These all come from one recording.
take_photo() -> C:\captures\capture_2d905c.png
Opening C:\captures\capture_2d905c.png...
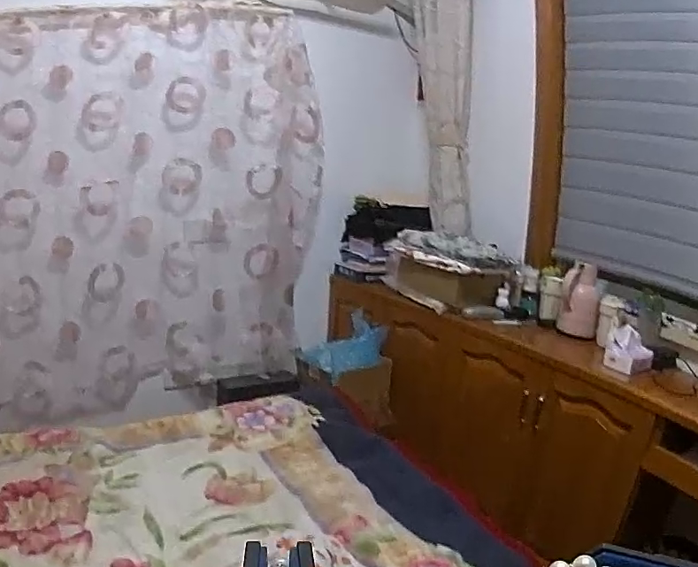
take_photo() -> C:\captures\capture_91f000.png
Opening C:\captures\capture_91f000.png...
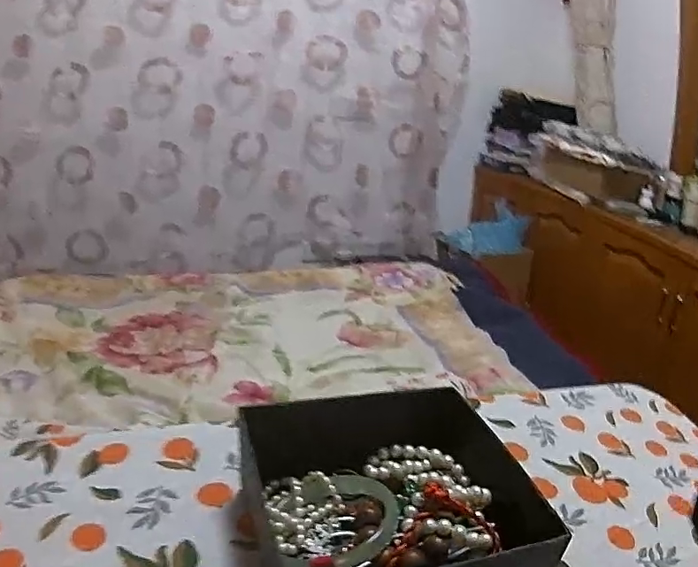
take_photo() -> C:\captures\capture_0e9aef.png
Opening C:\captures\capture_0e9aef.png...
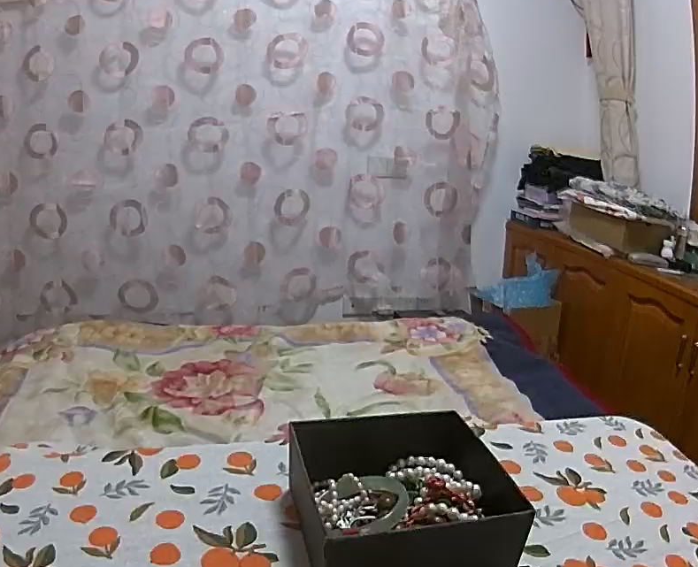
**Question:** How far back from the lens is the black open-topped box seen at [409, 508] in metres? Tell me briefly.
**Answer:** About 0.33 meters from the camera.

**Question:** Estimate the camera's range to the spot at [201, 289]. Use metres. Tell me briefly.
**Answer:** About 2.15 meters.

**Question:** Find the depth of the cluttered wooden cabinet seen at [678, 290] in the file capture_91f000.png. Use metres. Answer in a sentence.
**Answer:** That's 1.36 meters.

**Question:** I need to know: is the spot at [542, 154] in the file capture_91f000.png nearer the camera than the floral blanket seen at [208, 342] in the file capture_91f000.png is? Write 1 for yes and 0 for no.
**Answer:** 0

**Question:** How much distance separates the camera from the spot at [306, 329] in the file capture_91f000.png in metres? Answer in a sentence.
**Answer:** The depth is 1.16 meters.

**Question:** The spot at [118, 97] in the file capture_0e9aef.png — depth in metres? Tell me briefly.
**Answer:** 1.90 meters from the camera.

